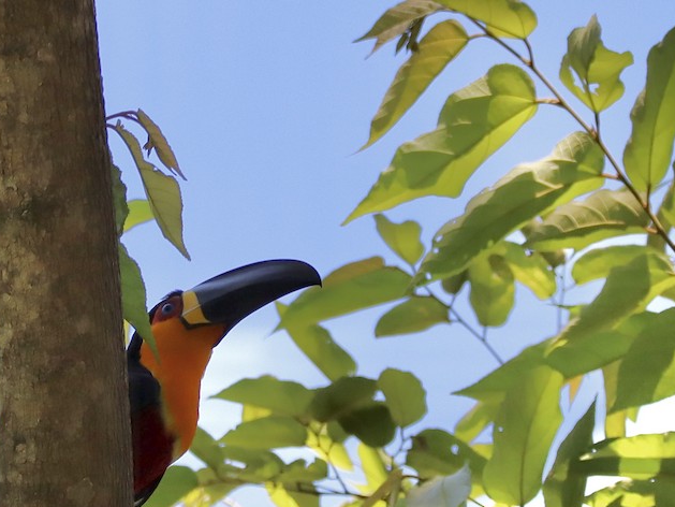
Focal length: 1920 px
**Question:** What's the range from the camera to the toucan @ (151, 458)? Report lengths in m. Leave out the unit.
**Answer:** 1.4

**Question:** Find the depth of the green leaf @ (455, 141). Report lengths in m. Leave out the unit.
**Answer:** 1.2

